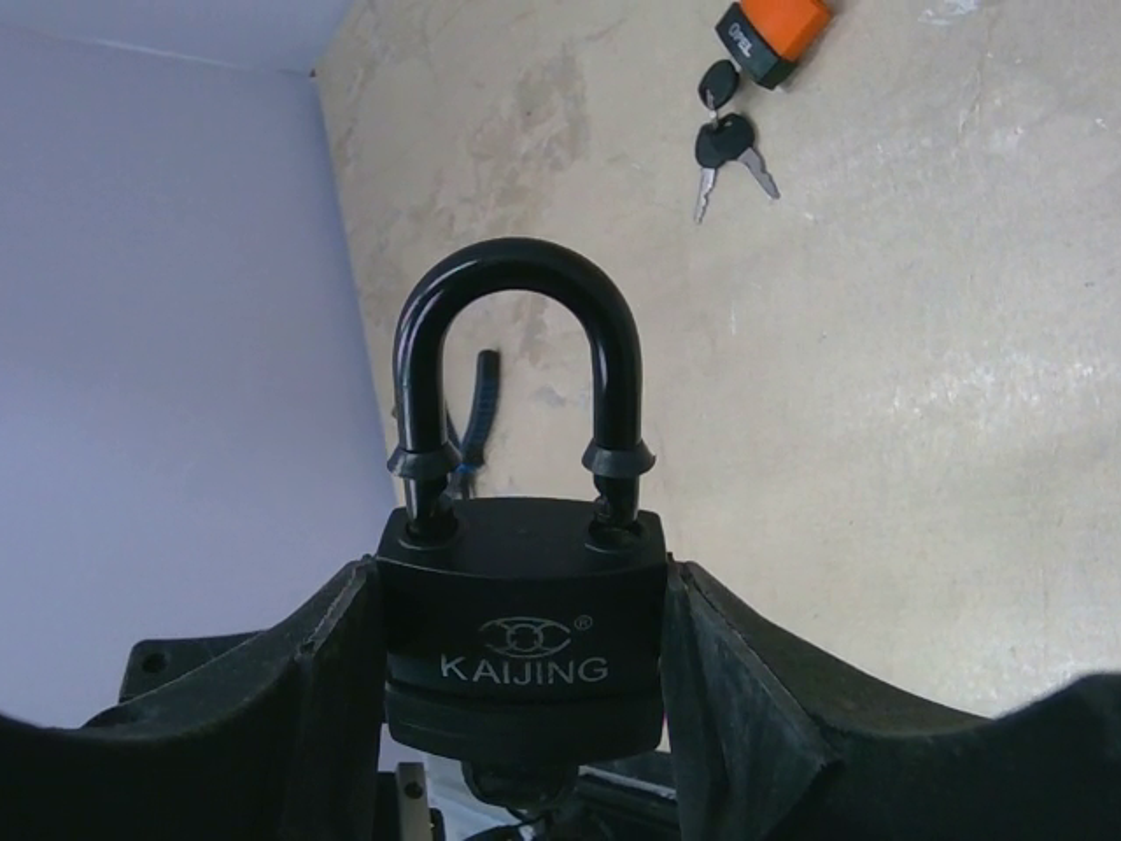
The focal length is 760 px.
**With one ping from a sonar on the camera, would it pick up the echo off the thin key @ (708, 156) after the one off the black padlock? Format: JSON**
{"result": "yes"}

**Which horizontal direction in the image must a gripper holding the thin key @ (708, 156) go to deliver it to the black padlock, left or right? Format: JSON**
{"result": "left"}

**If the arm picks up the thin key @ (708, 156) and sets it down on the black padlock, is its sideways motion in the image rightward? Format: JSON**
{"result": "no"}

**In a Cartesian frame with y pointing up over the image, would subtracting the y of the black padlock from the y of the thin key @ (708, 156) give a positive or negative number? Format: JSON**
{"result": "positive"}

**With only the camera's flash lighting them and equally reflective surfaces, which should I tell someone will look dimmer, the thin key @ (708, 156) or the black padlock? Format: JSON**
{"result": "the thin key"}

